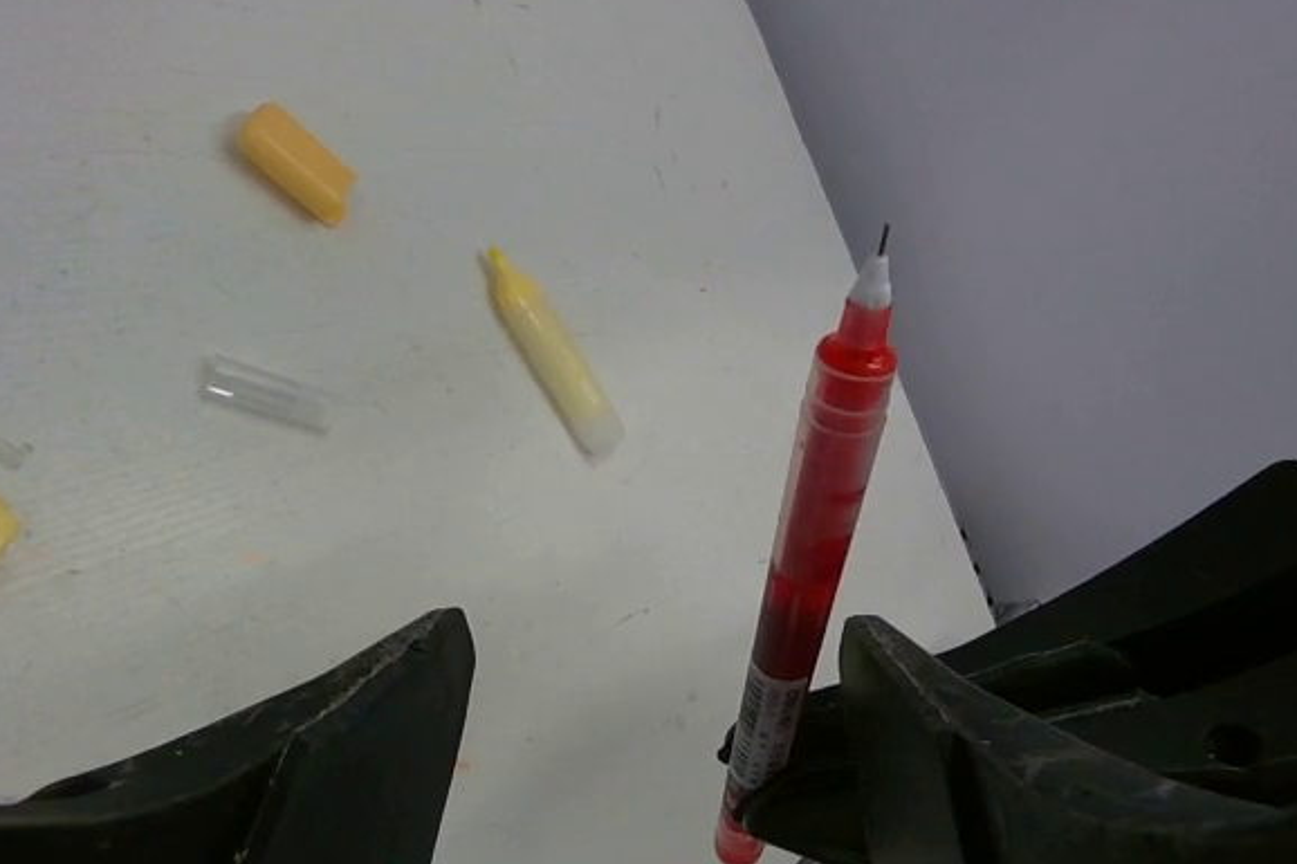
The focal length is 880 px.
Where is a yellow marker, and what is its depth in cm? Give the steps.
Pixel: (274, 138)
Opposite edges: (280, 185), (319, 142)
Size in the image = √((319 - 280)² + (185 - 142)²) = 58 px
Real size ≈ 2.2 cm
Depth = focal length × real size / size in the image = 880 × 2.2 / 58 = 33.4 cm
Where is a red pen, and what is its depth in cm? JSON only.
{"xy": [851, 373], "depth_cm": 9.4}
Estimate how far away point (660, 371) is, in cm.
46.5
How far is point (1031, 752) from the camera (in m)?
0.085
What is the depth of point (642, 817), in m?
0.385
